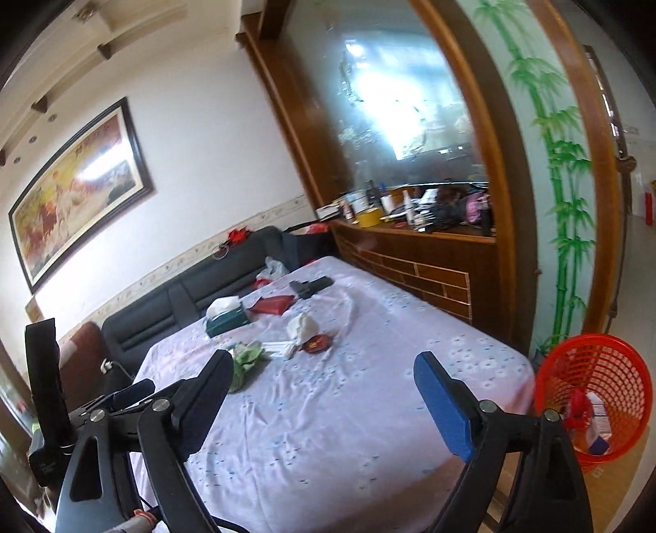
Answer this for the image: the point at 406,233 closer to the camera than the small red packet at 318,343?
Nope
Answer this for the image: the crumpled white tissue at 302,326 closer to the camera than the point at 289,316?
Yep
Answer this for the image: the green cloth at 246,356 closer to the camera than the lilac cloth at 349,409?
Nope
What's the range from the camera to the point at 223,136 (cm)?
~163.8 cm
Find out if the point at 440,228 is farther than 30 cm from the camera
Yep
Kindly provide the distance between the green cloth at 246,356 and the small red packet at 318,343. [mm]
~171 mm
